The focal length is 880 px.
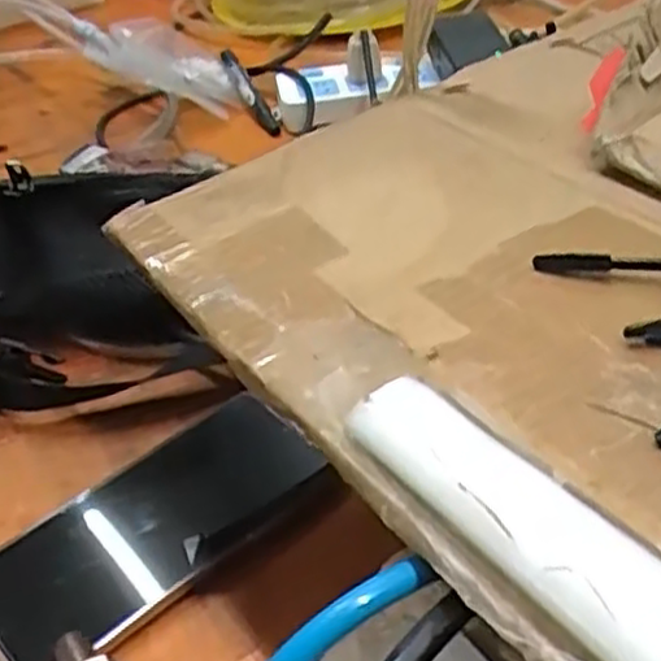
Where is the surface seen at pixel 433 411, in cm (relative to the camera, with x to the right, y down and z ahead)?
(2.7, 2.1, 23.5)

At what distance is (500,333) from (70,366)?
0.30 metres

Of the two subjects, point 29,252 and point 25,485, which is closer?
point 25,485

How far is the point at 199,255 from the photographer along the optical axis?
346 millimetres

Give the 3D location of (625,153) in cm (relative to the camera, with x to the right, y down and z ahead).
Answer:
(11.5, -6.9, 34.2)

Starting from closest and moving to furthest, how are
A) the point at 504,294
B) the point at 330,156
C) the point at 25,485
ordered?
the point at 504,294, the point at 330,156, the point at 25,485

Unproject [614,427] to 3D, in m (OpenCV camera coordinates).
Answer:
(0.077, 0.026, 0.241)

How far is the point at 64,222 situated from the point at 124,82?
15.04 inches

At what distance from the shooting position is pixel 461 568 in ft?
0.70

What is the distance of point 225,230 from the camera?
0.36 m

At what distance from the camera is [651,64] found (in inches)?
14.28

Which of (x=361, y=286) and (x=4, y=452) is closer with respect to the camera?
(x=361, y=286)

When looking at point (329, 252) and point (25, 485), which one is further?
point (25, 485)

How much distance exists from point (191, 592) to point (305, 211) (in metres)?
0.17

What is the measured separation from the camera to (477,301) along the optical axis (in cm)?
29.6

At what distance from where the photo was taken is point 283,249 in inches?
13.34

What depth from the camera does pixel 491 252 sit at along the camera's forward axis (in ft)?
1.04

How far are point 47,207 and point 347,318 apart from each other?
277 millimetres

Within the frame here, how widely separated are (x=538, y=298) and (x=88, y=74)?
0.69 m

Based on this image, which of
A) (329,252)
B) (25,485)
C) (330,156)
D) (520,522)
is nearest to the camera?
(520,522)

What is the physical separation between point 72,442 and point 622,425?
31.6cm

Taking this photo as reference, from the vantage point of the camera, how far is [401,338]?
28.3 cm

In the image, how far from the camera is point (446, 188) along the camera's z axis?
0.35 m
